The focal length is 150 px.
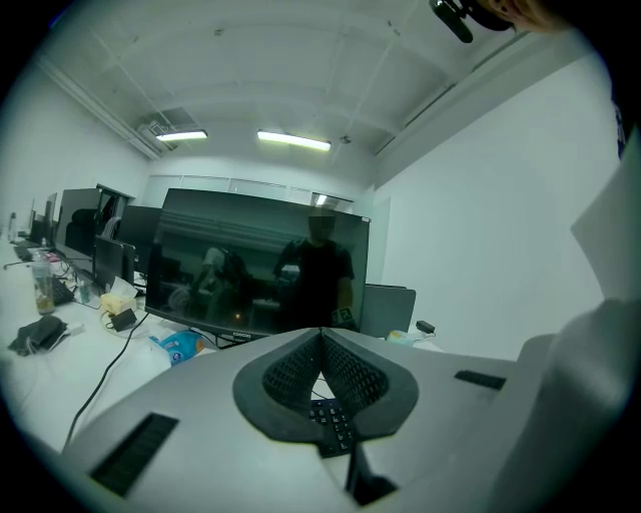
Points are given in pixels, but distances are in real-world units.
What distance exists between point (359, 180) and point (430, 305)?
335.9 centimetres

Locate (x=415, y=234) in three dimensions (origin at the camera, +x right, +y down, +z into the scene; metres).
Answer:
(1.331, -0.296, 1.947)

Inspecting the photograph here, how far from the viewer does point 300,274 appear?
1.357ft

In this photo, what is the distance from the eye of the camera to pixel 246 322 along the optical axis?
14.66 inches

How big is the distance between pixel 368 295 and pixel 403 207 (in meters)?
2.26

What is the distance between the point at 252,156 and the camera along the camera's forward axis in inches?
123.09

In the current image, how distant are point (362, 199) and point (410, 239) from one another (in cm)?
190.1

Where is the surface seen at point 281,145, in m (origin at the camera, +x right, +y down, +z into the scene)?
(-0.991, -2.759, 3.245)

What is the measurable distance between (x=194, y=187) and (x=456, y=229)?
504.1 cm

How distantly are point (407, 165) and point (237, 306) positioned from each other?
351.3cm

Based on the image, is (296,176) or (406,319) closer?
(406,319)

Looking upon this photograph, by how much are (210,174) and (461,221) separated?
15.710ft

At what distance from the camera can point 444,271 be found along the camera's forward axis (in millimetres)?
1429

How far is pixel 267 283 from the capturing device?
393mm

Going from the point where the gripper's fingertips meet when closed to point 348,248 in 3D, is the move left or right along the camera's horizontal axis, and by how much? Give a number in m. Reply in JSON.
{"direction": "right", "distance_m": 0.071}

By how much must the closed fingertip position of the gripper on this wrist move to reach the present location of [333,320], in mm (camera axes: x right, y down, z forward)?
(26, 137, 317)

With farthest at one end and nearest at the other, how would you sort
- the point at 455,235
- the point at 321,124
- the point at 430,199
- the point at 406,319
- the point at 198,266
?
the point at 321,124 > the point at 430,199 > the point at 455,235 > the point at 406,319 > the point at 198,266

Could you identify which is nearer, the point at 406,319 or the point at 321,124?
the point at 406,319

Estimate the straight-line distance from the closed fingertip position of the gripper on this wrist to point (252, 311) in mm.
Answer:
347

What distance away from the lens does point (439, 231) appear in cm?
154.8

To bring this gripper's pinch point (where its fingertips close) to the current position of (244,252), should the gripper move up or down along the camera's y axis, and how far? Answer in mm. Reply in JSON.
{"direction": "up", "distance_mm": 61}

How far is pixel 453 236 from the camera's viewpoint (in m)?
1.35

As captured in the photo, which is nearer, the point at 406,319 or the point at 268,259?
the point at 268,259

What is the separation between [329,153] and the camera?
3492mm

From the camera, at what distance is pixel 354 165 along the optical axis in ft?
11.93

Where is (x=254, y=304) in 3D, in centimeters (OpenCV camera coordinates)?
(-18.1, 13.2, 38.2)

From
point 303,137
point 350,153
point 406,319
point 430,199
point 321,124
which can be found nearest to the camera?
point 406,319
